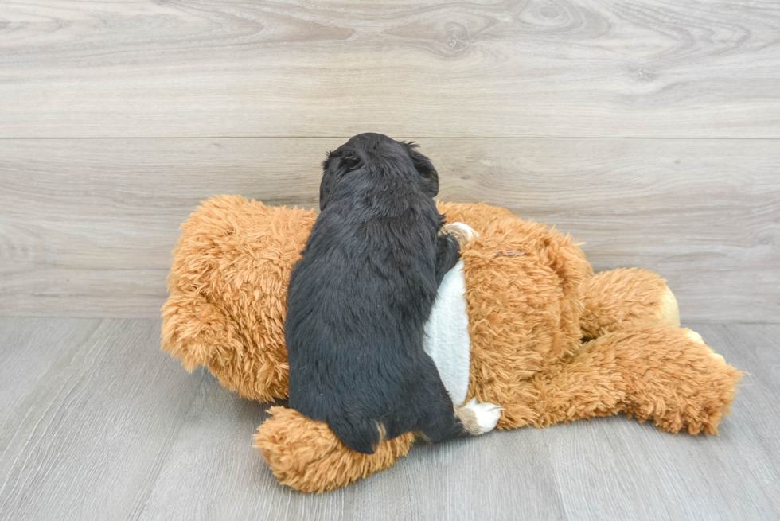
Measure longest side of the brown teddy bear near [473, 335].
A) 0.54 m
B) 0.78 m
A
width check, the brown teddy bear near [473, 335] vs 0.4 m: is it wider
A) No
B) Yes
A
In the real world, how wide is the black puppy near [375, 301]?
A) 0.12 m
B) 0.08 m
A
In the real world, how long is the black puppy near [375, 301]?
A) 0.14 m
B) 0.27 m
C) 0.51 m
B
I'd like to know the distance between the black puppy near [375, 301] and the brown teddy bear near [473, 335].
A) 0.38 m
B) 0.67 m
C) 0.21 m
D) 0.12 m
D
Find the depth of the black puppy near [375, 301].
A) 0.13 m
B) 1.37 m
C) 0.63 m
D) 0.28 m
C
